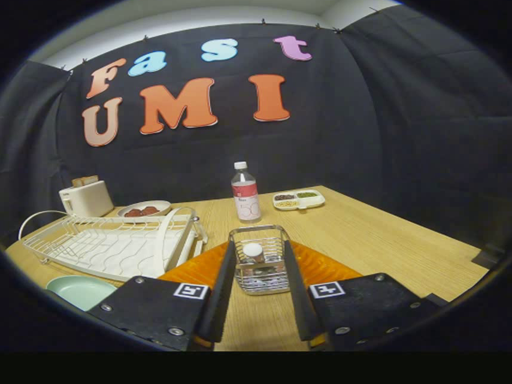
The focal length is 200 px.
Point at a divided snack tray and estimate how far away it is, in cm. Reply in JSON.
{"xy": [294, 203], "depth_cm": 57.2}
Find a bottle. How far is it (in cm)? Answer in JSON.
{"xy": [244, 182], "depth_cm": 48.0}
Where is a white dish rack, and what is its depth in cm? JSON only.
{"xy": [114, 248], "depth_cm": 34.8}
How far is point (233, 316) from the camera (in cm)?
17.1
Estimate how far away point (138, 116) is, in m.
0.741
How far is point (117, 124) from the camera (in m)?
0.736
